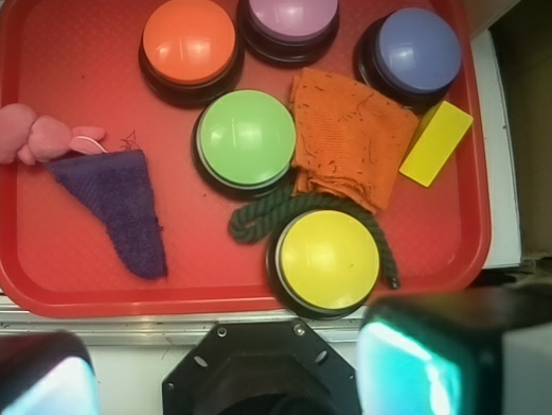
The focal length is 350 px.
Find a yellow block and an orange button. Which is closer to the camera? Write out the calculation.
Yellow block: pixel (438, 143), depth ≈ 29.2 cm
Orange button: pixel (190, 39), depth ≈ 26.2 cm
Compare the depths: 26.2 < 29.2
Closer to the camera: orange button
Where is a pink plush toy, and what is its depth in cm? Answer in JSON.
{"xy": [34, 134], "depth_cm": 26.2}
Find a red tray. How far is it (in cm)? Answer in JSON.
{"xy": [37, 276], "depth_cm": 28.6}
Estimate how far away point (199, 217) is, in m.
0.291
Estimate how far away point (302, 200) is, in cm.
28.4
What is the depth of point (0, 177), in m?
0.276
